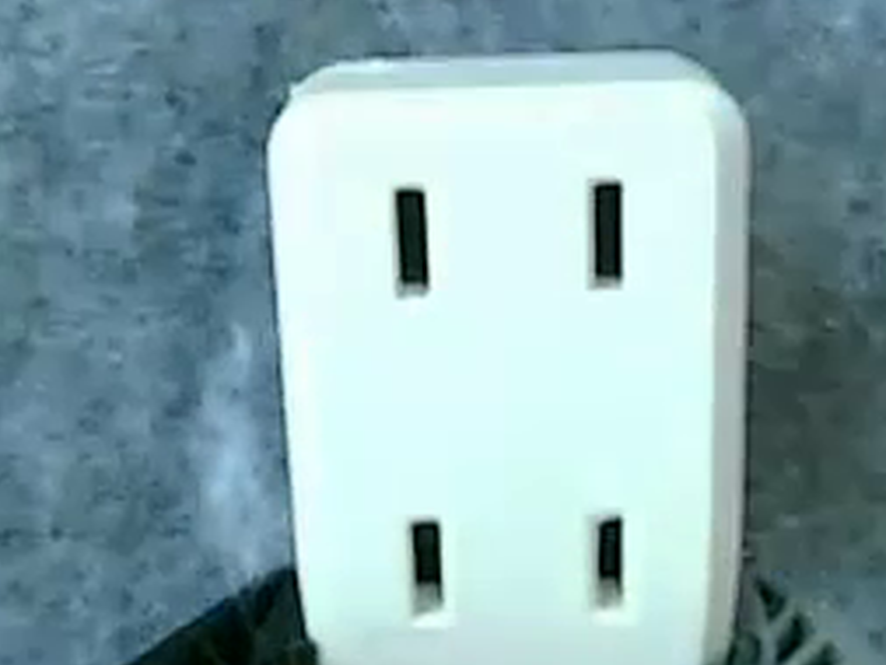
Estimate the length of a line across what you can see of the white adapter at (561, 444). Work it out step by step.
True span ~ 3.2 cm
Edges: (288, 444), (740, 444)
Span in pixels = 740 - 288 = 452 px
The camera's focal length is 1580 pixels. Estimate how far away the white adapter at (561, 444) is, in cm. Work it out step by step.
Depth = focal length * true span / span in pixels = 1580 * 3.2 / 452 = 11.2 cm
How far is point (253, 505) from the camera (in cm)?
14.7
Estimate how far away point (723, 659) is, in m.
0.117
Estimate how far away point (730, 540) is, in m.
0.113
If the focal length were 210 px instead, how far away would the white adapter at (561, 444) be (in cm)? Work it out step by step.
Depth = focal length * true span / span in pixels = 210 * 3.2 / 452 = 1.5 cm
